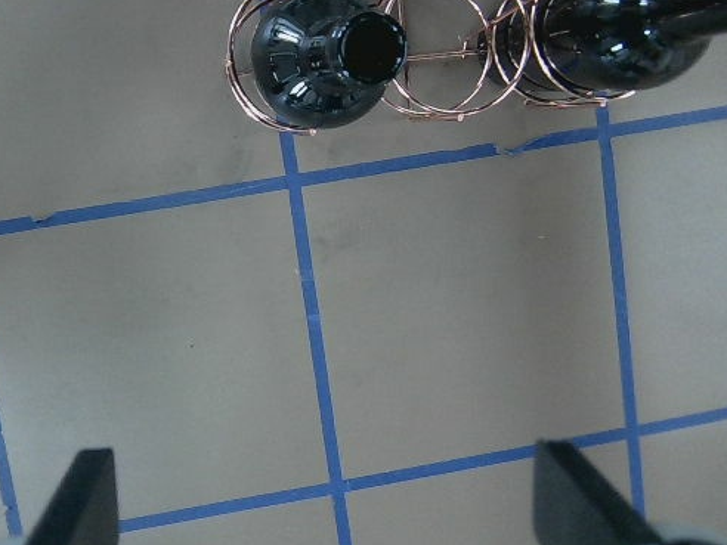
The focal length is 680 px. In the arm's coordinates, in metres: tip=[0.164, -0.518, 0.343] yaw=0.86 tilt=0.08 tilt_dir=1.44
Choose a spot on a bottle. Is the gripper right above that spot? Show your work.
Bottle: pixel (306, 25)
Going straight down, the gripper lands at: (255, 265)
Offset right in the image: about 0.019 m
Offset up in the image: about 0.135 m
Image right, in the arm's axes = (cos(yaw), sin(yaw)) = (cos(0.86), sin(0.86)) = (0.652, 0.758)
Image up, in the arm's axes = (-sin(yaw), cos(yaw)) = (-0.758, 0.652)
Move = offset right * image right + offset up * image up = 0.019 * (0.652, 0.758) + 0.135 * (-0.758, 0.652) = (-0.090, 0.102) m
Goal = tip + move = (0.164, -0.518) + (-0.090, 0.102) = (0.074, -0.416) m
Length of the move = sqrt((-0.090)^2 + 0.102^2) = 0.136 m
Lined up (within 0.02 m)? 0.136 >= 0.02, so no
